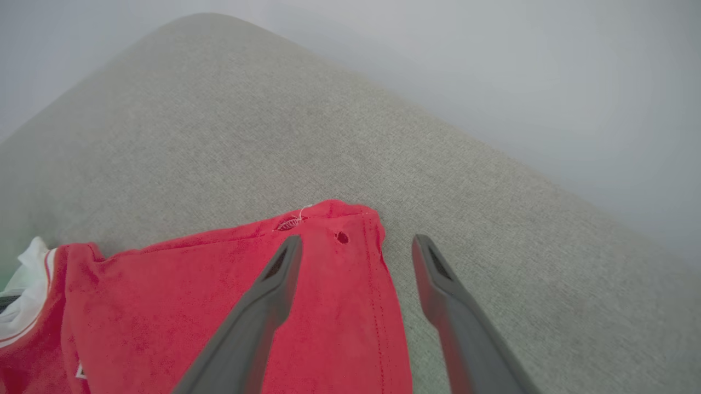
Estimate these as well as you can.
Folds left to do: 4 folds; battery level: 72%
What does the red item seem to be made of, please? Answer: Soft fabric
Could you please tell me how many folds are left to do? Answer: There are 4 folds left to do.
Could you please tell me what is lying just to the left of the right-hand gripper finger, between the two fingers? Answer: It is a piece of red cloth.
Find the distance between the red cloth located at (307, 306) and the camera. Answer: 0.195 m.
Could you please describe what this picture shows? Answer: A red piece of fabric lies on a grey, textured surface in front of a pale background, with two dark gripper fingers reaching in from the bottom edge and something white at the far left.
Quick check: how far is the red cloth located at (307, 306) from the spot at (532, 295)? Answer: 0.161 m.
